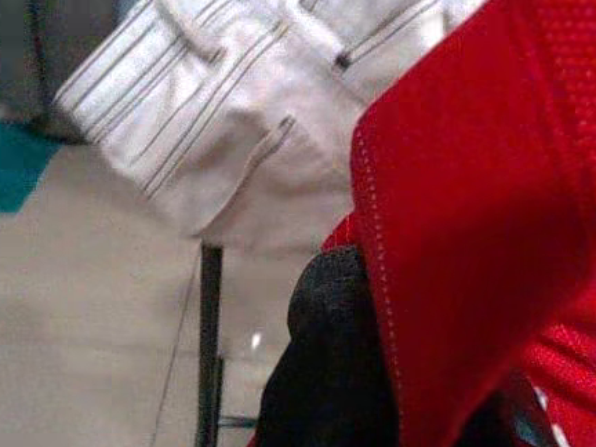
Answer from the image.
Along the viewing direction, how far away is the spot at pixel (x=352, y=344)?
About 6.0 centimetres.

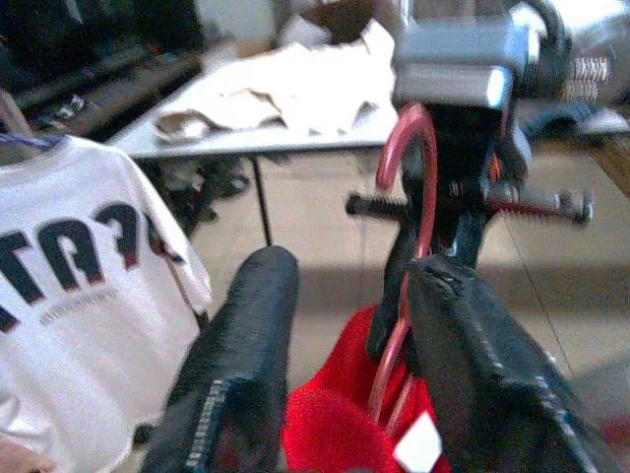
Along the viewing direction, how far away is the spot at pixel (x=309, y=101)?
About 71.0 centimetres.

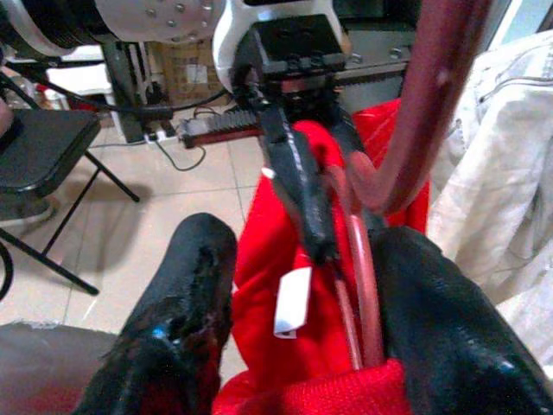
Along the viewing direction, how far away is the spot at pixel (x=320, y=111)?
About 15.5 centimetres.

